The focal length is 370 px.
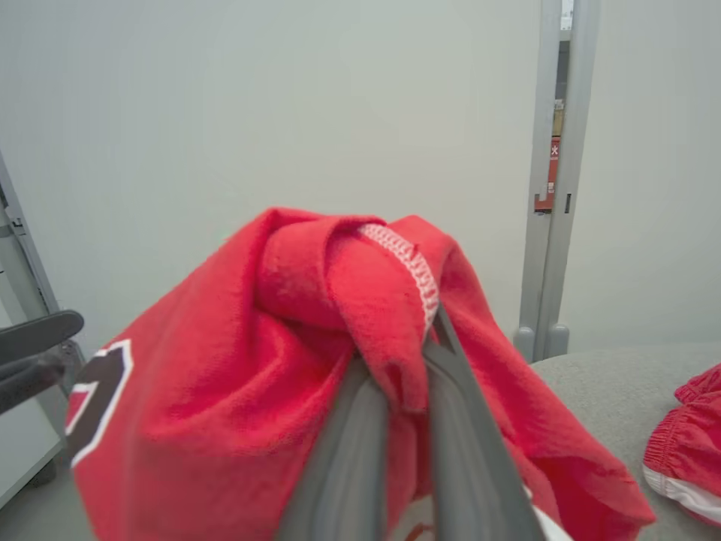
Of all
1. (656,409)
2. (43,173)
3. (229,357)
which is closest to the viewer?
(229,357)

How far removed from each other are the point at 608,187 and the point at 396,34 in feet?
1.39

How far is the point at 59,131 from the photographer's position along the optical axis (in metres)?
0.70

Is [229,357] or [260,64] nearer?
[229,357]

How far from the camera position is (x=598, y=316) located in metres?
0.68

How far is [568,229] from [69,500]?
1096 mm

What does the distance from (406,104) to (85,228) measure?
0.65 m

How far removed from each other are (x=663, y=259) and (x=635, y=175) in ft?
0.57

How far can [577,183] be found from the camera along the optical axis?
61.0cm

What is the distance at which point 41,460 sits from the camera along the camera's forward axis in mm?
728

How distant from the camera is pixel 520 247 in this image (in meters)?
0.66

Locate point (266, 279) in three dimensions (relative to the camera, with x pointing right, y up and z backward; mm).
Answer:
(-22, -2, -90)

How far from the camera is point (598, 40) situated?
53.5 cm

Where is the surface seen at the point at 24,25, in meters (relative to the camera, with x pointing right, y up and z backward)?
(-0.543, 0.396, -0.642)

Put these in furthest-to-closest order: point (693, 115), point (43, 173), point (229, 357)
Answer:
point (43, 173) → point (693, 115) → point (229, 357)

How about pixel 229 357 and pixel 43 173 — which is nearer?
pixel 229 357

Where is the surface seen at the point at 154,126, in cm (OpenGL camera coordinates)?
(-34.7, 24.3, -67.6)

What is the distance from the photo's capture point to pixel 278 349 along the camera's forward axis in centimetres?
8.4

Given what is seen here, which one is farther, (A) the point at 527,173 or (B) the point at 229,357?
(A) the point at 527,173

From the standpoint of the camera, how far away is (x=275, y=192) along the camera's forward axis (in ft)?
2.26

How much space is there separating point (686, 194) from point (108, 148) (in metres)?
1.01

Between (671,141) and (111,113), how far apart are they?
935 mm

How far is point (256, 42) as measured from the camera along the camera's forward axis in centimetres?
60.4
